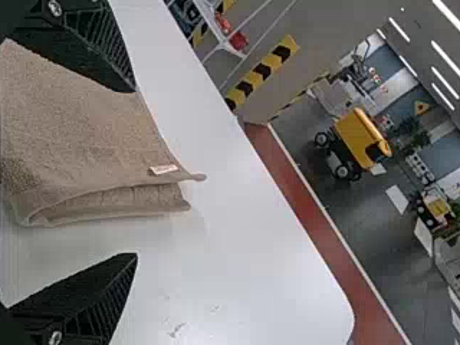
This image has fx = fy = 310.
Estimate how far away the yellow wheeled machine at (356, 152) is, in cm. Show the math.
Physical size ~ 72.7 cm
Opposite edges: (337, 122), (368, 169)
Size in the image = sqrt((368 - 337)**2 + (169 - 122)**2) = 56 px
Depth = focal length * physical size / size in the image = 310 * 72.7 / 56 = 402.4 cm
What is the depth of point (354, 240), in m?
3.230
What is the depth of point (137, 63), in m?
0.445
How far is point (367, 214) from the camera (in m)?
4.212
